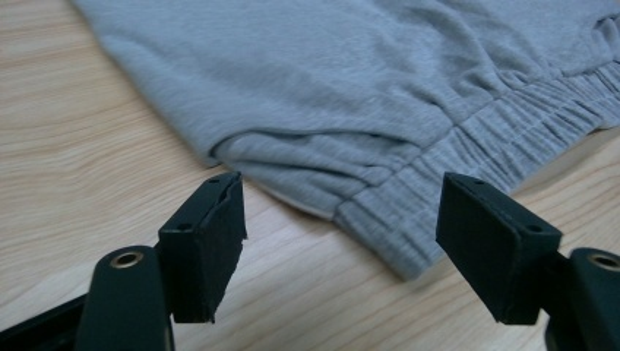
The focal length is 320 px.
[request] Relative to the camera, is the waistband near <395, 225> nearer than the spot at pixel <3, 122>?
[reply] Yes.
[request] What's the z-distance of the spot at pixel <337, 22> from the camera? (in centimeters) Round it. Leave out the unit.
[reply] 22
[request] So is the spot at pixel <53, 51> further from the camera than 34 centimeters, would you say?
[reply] No.
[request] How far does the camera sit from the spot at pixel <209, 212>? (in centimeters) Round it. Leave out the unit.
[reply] 7
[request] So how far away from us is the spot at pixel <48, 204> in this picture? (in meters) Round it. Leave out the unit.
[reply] 0.13
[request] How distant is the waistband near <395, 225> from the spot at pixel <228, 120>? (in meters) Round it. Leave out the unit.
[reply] 0.09
